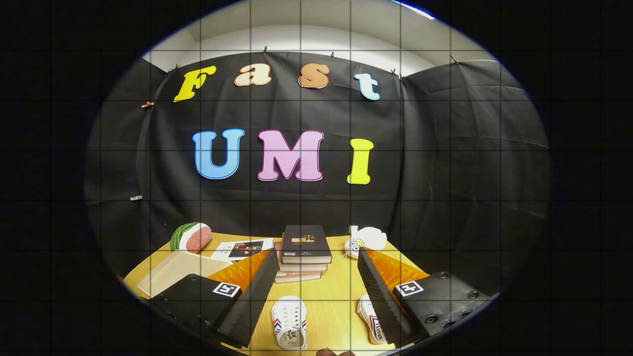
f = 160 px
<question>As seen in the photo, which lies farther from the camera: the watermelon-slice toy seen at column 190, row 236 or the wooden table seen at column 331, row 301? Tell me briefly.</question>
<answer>It would be the watermelon-slice toy.</answer>
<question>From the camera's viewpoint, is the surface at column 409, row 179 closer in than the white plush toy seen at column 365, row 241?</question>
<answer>no</answer>
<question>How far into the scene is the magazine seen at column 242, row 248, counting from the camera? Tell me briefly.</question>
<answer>Approximately 55.5cm.</answer>
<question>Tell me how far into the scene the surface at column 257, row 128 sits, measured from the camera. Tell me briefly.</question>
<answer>It's 79.9cm away.</answer>
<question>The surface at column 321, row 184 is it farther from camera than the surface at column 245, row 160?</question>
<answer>yes</answer>
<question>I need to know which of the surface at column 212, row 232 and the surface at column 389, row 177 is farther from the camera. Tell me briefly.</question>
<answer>Probably the surface at column 389, row 177.</answer>
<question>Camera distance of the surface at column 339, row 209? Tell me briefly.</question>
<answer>Approximately 99.3cm.</answer>
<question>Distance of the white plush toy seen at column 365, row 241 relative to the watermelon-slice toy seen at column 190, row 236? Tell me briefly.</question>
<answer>I get 75.1cm.</answer>
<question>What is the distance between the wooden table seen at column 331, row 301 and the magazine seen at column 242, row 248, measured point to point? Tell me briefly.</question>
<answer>My estimate is 41.3cm.</answer>
